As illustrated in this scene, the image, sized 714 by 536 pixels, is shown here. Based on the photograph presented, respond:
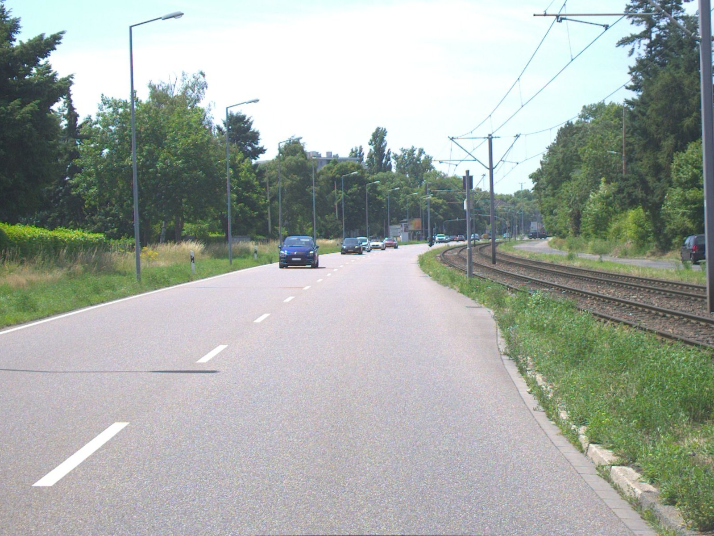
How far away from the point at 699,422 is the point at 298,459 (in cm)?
275

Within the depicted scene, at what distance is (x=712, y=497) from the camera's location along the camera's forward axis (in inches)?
306

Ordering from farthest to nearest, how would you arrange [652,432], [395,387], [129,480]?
1. [395,387]
2. [652,432]
3. [129,480]

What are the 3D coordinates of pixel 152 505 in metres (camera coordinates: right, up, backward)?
(-1.19, -1.37, -8.90)

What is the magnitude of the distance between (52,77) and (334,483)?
183ft

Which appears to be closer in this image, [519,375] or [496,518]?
[496,518]

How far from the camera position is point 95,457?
35.2 feet

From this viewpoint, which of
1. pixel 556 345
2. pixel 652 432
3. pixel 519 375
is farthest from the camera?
pixel 556 345

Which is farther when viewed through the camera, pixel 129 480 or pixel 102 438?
pixel 102 438

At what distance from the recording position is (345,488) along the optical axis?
949cm

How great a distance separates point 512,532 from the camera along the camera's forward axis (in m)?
8.13

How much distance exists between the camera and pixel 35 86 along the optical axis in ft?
199

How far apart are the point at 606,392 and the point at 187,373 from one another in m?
6.13

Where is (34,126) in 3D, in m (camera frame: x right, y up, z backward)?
(-11.99, 5.22, -56.80)

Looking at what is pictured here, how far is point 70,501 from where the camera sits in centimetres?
901

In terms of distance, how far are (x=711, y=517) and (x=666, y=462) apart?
1.47 m

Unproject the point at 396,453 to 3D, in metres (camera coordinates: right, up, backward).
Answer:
(0.28, -1.32, -10.97)

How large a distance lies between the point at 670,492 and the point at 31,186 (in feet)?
179

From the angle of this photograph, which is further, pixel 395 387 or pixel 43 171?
pixel 43 171

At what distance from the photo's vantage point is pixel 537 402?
1419cm

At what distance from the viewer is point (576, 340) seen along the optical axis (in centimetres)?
1862

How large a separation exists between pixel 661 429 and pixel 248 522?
11.5 feet

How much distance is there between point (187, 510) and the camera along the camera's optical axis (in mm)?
8743
